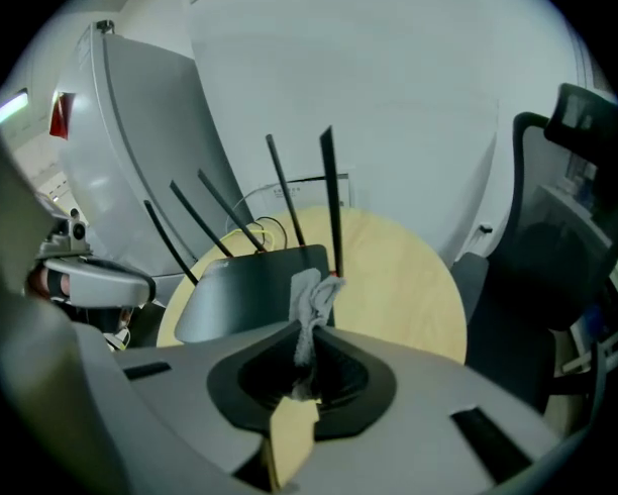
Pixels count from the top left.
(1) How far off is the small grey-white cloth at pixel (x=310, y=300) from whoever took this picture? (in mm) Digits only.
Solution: 118
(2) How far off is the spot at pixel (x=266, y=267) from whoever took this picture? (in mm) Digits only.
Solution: 254
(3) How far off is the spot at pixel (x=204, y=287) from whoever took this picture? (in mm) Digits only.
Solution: 245
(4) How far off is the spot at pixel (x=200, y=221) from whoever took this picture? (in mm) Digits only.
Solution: 255
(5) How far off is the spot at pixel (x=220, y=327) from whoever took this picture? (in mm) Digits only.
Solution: 181
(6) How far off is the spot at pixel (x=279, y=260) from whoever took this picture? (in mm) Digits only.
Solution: 261
